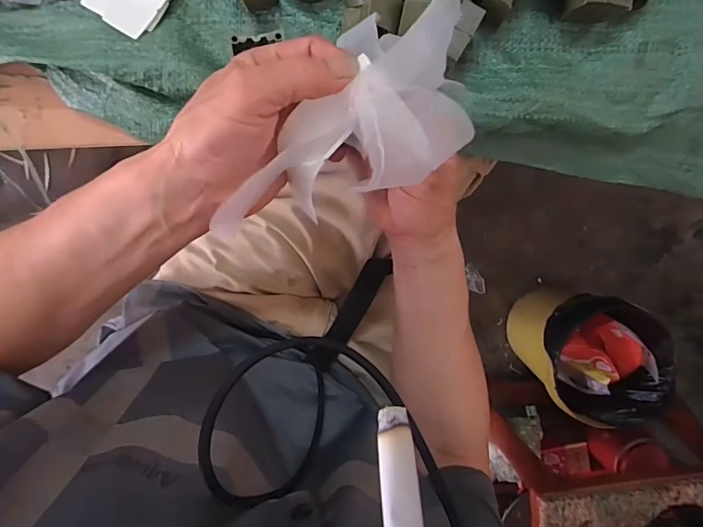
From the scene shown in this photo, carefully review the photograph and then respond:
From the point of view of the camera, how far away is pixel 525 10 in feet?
1.144

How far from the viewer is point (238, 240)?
0.445 meters

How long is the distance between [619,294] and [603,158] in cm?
92.3

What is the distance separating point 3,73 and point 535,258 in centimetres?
115.0

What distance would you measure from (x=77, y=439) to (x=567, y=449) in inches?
44.48

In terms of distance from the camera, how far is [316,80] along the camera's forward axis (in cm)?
22.0

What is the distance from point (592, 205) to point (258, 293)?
1.014 m

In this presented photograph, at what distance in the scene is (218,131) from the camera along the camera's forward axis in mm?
216

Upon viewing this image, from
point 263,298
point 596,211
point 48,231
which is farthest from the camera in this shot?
point 596,211

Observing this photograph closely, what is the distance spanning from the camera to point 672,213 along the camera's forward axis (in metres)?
1.130

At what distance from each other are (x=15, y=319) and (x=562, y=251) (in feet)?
3.902

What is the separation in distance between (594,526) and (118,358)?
0.779 m

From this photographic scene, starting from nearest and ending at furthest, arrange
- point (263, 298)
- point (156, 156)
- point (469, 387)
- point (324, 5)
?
point (156, 156) < point (324, 5) < point (469, 387) < point (263, 298)

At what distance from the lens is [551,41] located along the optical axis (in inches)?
13.95

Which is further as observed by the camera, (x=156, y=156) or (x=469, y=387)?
(x=469, y=387)

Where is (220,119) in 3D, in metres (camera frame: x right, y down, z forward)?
(-0.066, -0.074, 0.214)

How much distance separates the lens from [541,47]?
0.354 metres

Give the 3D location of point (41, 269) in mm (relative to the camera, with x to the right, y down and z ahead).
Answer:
(-187, 3, 264)

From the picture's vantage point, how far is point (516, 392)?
1.166 metres

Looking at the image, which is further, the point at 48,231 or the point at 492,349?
the point at 492,349

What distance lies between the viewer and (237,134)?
21.8cm

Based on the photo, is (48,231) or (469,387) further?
(469,387)

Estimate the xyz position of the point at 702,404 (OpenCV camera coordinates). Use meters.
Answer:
(1.010, 0.403, 1.180)
